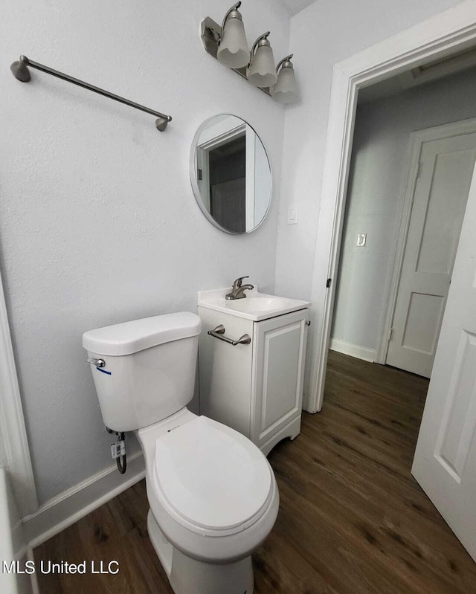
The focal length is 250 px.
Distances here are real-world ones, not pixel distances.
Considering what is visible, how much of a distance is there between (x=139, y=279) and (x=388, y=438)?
1600 mm

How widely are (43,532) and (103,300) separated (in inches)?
34.2

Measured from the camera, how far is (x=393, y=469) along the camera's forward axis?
1244 mm

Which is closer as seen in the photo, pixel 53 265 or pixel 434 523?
pixel 53 265

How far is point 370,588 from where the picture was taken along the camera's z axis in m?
0.81

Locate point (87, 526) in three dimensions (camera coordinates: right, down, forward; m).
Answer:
(-0.58, 0.88, 0.97)

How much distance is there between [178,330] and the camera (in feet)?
3.01

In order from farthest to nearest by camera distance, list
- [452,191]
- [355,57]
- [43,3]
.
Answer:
[452,191], [355,57], [43,3]

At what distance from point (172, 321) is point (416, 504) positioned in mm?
1302

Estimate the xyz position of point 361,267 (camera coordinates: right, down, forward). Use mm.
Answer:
(1160, -280, 2371)

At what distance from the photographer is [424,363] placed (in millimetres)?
2111

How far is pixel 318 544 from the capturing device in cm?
92

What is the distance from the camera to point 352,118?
130cm

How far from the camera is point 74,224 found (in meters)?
0.87

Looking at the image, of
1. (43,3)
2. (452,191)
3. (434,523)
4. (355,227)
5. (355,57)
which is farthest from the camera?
(355,227)

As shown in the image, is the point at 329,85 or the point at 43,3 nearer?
the point at 43,3

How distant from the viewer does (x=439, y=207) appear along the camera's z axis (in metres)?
1.94

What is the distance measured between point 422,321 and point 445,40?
179cm

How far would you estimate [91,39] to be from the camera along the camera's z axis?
832 millimetres

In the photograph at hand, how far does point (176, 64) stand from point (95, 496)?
183cm

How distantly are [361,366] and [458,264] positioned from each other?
5.08ft

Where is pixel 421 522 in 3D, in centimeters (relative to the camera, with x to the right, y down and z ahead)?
(74, 91, 101)
